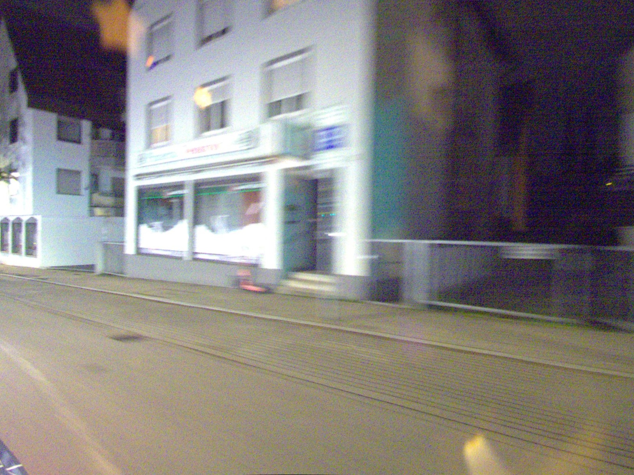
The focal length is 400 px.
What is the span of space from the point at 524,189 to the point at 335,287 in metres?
31.7

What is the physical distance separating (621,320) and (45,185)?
2419 cm

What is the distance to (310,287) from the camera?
394 inches

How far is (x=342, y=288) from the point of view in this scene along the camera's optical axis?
912 centimetres

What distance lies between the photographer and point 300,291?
32.1 ft

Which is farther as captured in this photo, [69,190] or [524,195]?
[524,195]

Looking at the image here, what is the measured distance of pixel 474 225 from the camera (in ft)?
47.9

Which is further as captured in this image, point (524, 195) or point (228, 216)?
point (524, 195)

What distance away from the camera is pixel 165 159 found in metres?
13.1

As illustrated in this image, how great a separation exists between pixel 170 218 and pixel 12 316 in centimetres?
871

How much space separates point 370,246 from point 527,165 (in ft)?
109

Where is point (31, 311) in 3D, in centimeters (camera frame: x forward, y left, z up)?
(874, 657, -165)

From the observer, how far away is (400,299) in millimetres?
9901

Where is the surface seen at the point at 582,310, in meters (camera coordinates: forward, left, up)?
(8.10, -5.22, -1.40)

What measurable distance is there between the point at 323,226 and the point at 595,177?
52807 mm

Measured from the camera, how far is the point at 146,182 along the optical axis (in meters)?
14.2

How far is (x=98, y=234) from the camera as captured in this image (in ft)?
75.8

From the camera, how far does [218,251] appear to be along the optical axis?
1198 centimetres

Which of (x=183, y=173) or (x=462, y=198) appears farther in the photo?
(x=462, y=198)

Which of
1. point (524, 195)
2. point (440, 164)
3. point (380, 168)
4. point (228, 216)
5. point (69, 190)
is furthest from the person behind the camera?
point (524, 195)

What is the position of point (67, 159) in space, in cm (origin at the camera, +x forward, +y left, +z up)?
(2126, 1391, 422)

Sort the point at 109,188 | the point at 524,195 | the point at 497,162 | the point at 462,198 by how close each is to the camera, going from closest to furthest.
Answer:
the point at 462,198, the point at 497,162, the point at 109,188, the point at 524,195

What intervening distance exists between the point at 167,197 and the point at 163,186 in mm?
406
